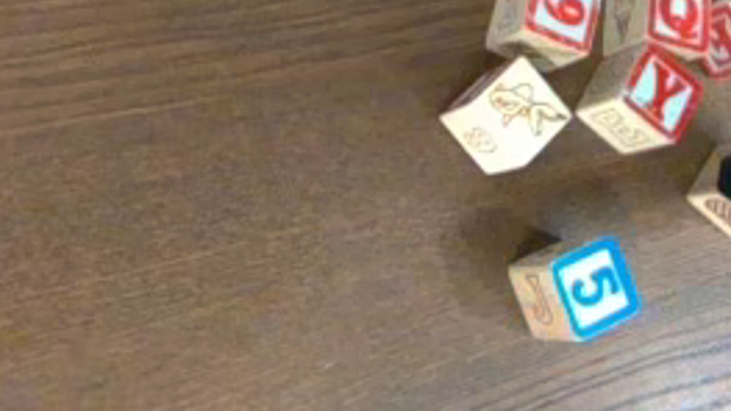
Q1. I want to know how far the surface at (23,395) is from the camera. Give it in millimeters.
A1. 294 mm.

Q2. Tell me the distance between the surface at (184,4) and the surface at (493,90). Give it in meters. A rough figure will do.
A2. 0.12 m.

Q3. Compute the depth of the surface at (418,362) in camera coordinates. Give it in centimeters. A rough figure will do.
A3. 34 cm.

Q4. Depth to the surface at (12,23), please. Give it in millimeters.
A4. 303 mm.

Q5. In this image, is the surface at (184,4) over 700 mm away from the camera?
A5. No.

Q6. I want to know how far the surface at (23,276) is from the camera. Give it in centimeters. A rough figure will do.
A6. 30 cm.

